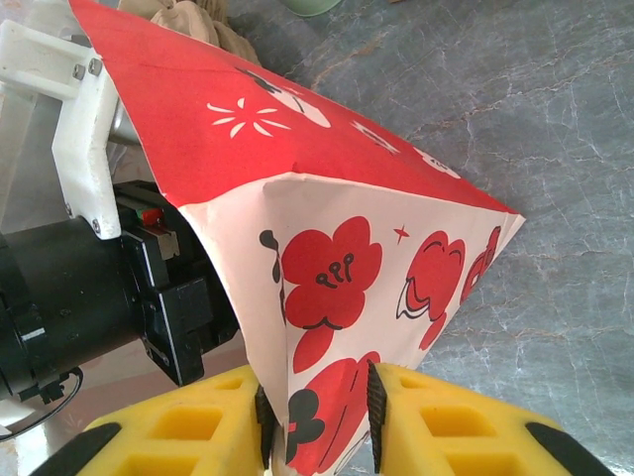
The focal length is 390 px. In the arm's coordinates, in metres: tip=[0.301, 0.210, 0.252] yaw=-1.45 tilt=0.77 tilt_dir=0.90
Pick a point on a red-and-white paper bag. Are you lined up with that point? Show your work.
Red-and-white paper bag: pixel (337, 268)
Going straight down, the gripper lands at: (500, 298)
Gap right in the picture ≈ -0.005 m
Gap up in the picture ≈ 0.027 m
Picture right, in the arm's axes = (cos(yaw), sin(yaw)) = (cos(-1.45), sin(-1.45)) = (0.121, -0.993)
Picture up, in the arm's axes = (-sin(yaw), cos(yaw)) = (0.993, 0.121)
Move = gap right × picture right + gap up × picture up = -0.005 × (0.121, -0.993) + 0.027 × (0.993, 0.121) = (0.026, 0.008) m
Target = tip + move = (0.301, 0.210) + (0.026, 0.008) = (0.327, 0.218) m
Distance to move = √(0.026² + 0.008²) = 0.027 m
Lined up (within 0.02 m)? 0.027 ≥ 0.02, so no
